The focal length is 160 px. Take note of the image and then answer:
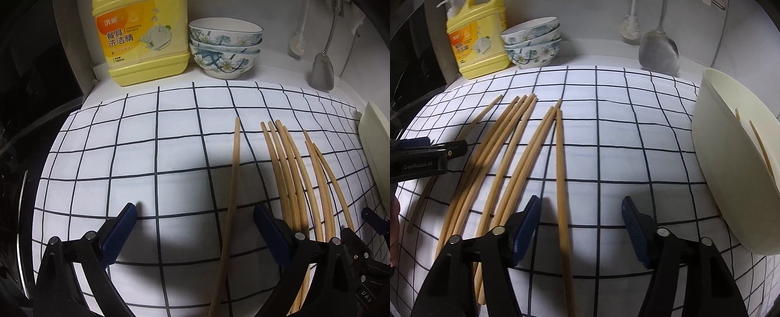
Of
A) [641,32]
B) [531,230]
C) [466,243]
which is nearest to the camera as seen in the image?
[466,243]

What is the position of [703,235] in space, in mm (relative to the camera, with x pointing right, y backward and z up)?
(109, -103, -69)

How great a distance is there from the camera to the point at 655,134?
0.170 m

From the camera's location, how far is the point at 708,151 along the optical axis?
120 millimetres

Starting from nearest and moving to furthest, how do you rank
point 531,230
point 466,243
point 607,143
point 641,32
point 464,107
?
point 466,243
point 531,230
point 607,143
point 464,107
point 641,32

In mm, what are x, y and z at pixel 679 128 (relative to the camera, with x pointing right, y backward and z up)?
(123, -180, 41)

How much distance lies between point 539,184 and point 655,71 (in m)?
0.314

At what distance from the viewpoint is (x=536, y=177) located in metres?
0.135

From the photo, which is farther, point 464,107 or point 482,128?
point 464,107

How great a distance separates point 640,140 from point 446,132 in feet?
0.879

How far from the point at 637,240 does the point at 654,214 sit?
0.050m

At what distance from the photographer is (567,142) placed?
6.21 inches

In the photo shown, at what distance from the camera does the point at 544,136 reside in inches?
6.40

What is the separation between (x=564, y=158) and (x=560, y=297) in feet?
0.388

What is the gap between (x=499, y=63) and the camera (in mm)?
268

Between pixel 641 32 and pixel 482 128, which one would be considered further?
pixel 641 32

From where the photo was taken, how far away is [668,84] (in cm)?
22.8

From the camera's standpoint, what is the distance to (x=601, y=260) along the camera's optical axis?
9.7cm

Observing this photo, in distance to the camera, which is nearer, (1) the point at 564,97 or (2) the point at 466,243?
(2) the point at 466,243

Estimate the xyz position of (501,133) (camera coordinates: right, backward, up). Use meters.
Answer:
(-0.096, -0.166, 0.030)

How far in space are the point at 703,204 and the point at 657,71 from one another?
0.277 metres

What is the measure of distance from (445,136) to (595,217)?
23.3 cm

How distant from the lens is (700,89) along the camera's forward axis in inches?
5.52
